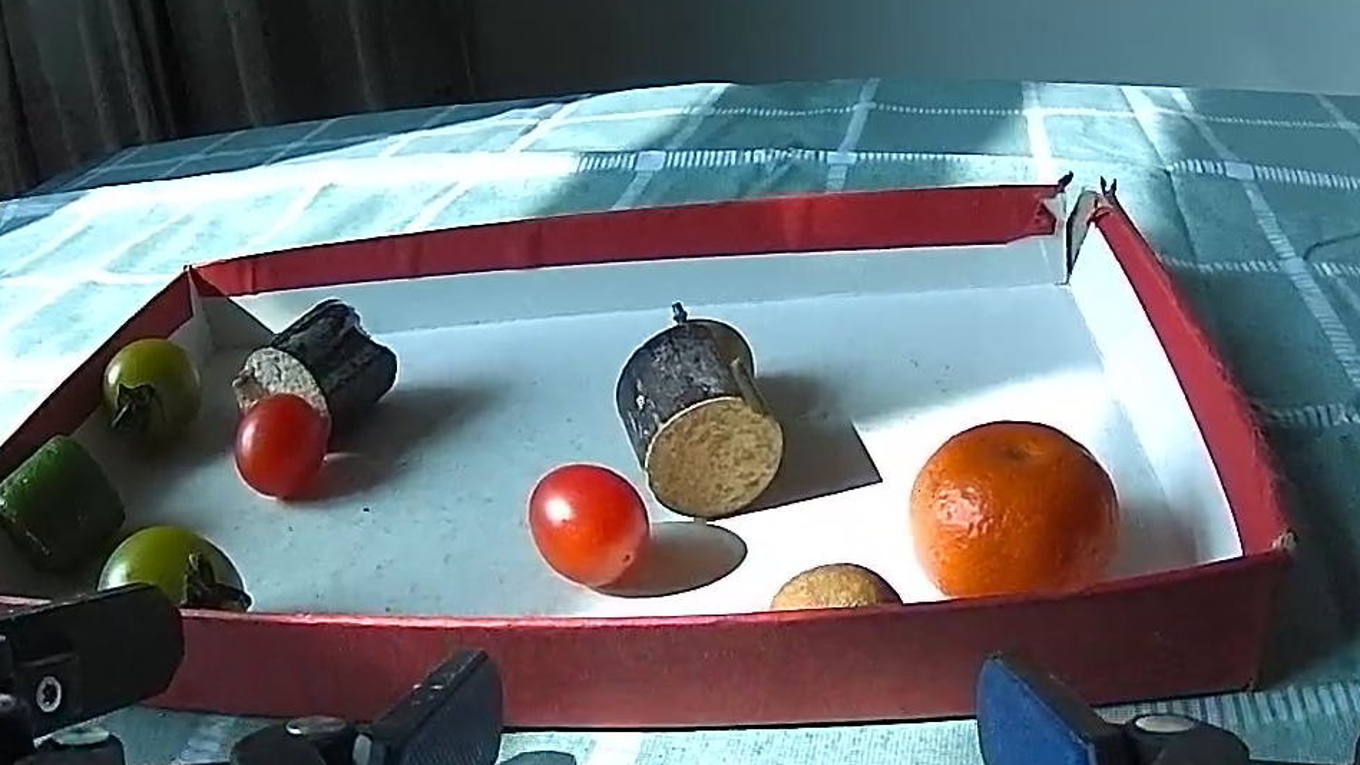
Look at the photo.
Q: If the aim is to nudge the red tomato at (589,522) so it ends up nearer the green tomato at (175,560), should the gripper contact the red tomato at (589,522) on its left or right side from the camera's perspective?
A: right
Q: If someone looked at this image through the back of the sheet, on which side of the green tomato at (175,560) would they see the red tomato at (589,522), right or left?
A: left
